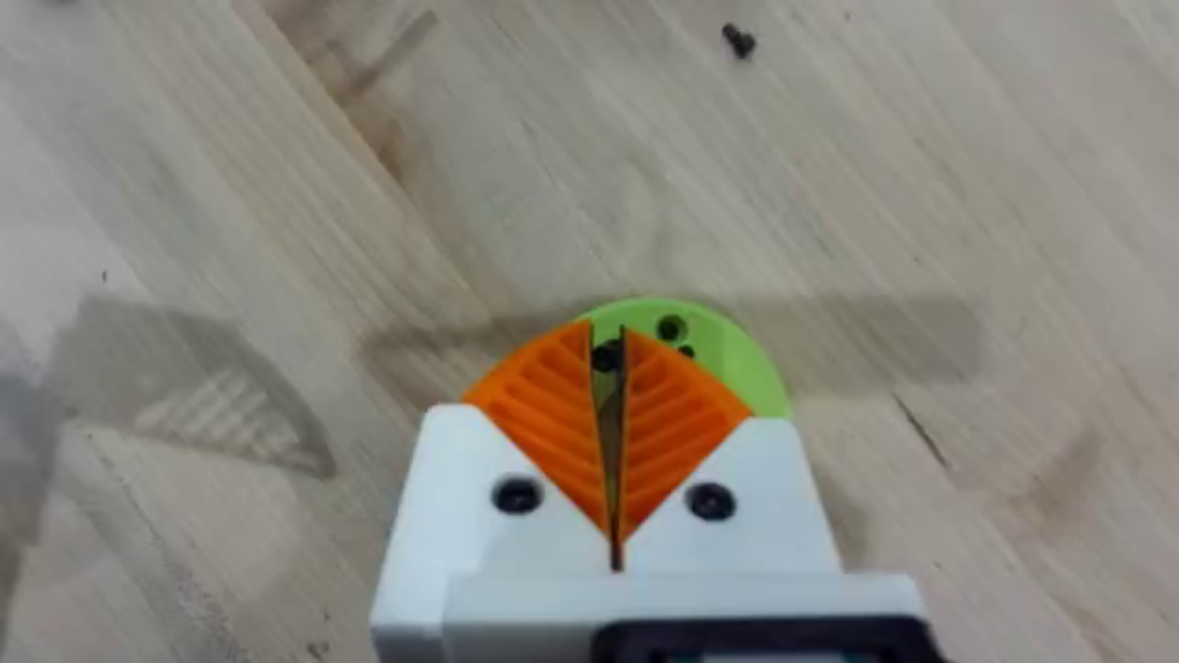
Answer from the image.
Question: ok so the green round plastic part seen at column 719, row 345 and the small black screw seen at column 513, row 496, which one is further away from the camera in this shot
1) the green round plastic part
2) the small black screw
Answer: 1

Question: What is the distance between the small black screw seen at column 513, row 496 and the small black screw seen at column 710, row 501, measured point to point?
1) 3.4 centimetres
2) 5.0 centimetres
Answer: 1

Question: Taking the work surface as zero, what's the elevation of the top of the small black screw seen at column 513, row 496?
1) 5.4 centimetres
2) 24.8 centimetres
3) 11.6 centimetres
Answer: 3

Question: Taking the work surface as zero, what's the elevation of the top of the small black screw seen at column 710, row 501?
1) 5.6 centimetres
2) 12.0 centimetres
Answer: 2

